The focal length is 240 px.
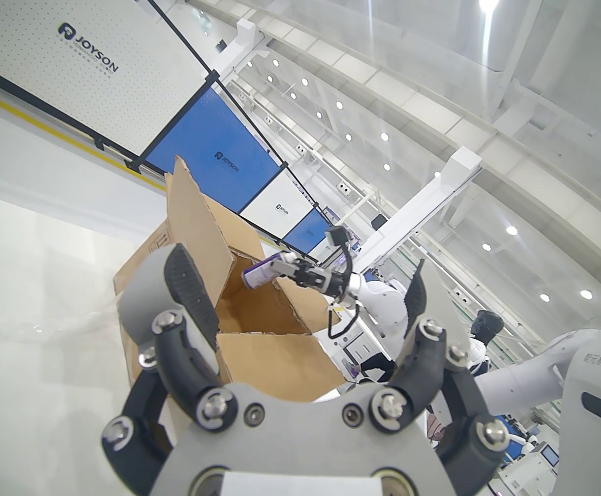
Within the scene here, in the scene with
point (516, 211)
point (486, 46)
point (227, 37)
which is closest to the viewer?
point (486, 46)

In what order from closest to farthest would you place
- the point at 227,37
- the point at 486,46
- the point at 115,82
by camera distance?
the point at 115,82 < the point at 486,46 < the point at 227,37

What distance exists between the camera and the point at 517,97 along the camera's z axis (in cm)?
657.2

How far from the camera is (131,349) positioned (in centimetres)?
35.7

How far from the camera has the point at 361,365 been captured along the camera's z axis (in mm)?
2766

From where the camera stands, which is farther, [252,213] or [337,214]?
[337,214]

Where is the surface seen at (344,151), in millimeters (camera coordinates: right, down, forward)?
(1911, -4186, 10095)

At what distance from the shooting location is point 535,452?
3.755 meters

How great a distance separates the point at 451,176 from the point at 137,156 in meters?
8.312

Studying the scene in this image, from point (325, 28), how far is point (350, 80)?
251.7 cm

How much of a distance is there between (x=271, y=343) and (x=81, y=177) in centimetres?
194.2

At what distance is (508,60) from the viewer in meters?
5.839

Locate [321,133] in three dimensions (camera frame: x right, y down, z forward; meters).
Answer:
(0.927, -5.010, 10.254)

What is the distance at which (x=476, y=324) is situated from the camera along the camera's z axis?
1.842 meters

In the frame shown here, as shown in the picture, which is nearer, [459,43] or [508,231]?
[459,43]

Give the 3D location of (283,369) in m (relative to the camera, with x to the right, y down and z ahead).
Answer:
(-0.025, 0.183, 0.349)

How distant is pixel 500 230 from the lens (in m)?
7.795

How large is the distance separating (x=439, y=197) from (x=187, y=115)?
25.798ft

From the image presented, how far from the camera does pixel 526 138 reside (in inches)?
259.12

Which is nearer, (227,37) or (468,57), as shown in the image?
(468,57)

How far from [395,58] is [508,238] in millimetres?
7524

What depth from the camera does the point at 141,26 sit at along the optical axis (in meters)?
1.553

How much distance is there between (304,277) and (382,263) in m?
8.797
